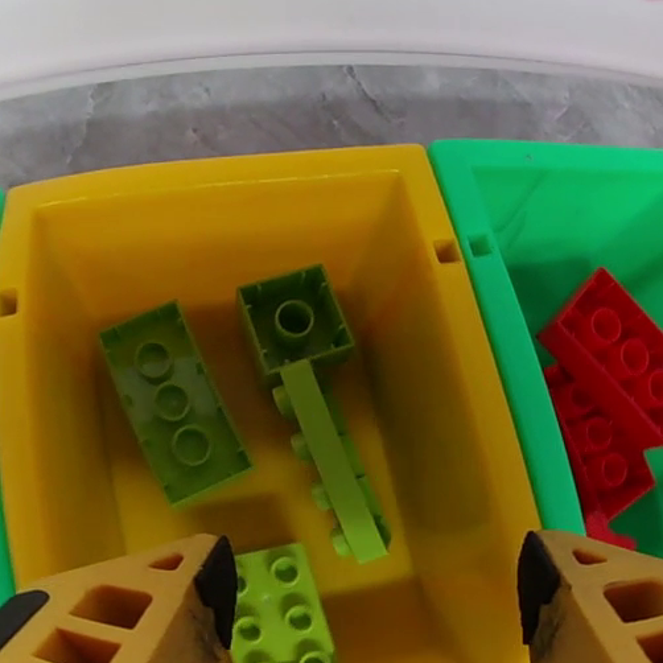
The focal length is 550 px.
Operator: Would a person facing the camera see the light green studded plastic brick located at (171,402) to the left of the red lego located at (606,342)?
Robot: no
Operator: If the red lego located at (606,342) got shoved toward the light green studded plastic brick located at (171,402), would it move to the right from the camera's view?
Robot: no
